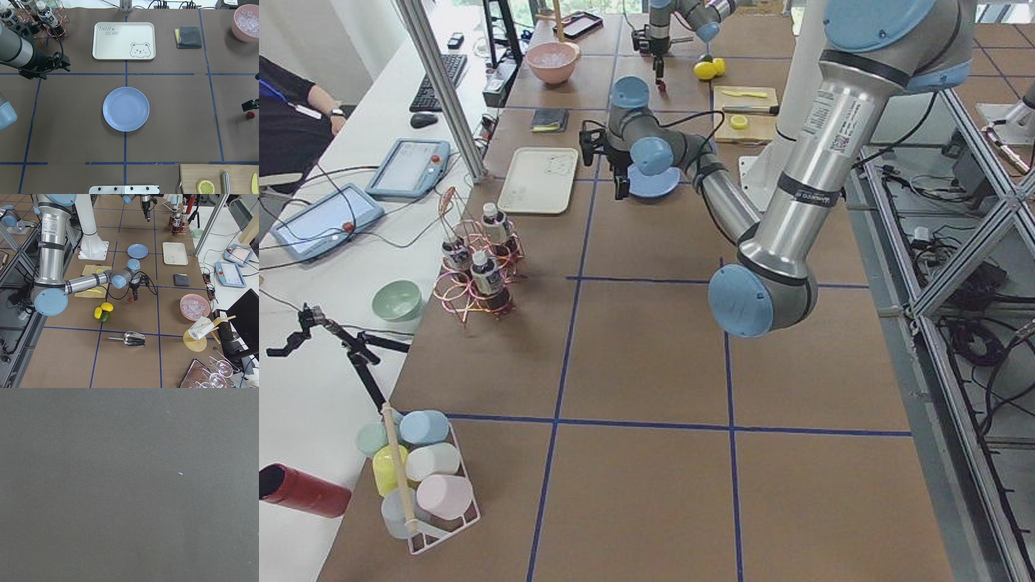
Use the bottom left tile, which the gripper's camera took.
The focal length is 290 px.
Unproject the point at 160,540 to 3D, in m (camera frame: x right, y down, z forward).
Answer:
(0.021, 0.038, 0.197)

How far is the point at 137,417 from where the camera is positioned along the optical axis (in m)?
0.200

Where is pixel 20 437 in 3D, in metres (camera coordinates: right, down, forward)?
(-0.072, -0.031, 0.189)

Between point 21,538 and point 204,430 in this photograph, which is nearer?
point 21,538

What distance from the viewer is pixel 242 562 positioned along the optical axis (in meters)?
0.203

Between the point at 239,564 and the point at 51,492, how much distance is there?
13.7 cm

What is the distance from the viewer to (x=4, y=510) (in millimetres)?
185

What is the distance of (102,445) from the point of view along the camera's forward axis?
0.196 metres

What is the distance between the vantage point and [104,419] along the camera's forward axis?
0.197 metres

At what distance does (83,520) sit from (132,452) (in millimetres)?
57

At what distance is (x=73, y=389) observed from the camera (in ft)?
0.643

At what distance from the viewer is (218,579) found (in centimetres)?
20.0

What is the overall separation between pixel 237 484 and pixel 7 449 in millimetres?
157

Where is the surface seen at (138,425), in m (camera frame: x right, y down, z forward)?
(0.006, -0.040, 0.200)

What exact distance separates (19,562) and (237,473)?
0.160m

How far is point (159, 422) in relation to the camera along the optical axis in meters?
0.202

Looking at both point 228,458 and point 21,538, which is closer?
point 21,538

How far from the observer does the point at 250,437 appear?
0.209 metres

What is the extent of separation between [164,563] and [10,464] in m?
0.123

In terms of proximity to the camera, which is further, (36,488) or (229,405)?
(229,405)
